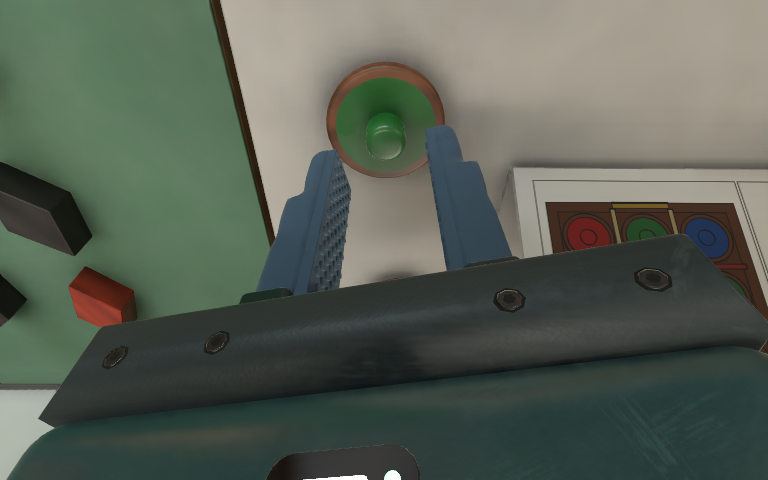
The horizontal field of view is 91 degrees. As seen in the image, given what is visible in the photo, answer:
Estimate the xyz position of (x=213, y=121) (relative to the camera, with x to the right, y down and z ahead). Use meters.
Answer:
(-0.080, -0.055, 0.178)

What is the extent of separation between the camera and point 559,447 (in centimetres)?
4.2

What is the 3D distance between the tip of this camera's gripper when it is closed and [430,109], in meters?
0.034

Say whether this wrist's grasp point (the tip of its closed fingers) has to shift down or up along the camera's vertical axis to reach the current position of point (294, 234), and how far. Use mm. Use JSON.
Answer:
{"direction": "down", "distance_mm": 29}

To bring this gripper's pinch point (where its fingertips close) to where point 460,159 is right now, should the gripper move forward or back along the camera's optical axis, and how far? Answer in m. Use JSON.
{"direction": "back", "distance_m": 0.030}

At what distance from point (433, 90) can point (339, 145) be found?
0.048 metres

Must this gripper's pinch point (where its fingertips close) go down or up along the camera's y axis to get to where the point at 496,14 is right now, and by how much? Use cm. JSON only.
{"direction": "up", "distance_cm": 5.8}

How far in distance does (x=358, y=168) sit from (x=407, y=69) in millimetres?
50

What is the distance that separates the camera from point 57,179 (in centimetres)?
19.8

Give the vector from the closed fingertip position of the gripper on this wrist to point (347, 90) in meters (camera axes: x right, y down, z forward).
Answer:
(-0.016, -0.031, 0.008)

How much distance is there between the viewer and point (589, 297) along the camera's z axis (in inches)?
2.22

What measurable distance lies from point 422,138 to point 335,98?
4.2 centimetres

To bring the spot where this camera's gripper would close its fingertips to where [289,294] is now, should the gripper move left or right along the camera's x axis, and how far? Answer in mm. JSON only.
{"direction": "left", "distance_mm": 22}

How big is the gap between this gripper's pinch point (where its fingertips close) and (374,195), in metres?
0.056

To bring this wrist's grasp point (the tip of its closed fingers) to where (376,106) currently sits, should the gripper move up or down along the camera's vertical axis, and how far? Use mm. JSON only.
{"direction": "up", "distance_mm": 26}

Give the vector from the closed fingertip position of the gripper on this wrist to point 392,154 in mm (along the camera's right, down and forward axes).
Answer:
(3, -5, 10)

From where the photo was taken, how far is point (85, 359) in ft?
0.236

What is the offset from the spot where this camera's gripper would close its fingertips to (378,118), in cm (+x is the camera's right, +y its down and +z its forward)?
(-0.3, -1.9, 0.8)

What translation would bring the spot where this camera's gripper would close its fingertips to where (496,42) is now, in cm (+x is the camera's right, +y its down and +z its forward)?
(4.5, -5.0, 0.7)

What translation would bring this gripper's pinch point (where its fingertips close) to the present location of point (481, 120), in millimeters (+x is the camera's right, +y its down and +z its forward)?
(45, -25, 28)
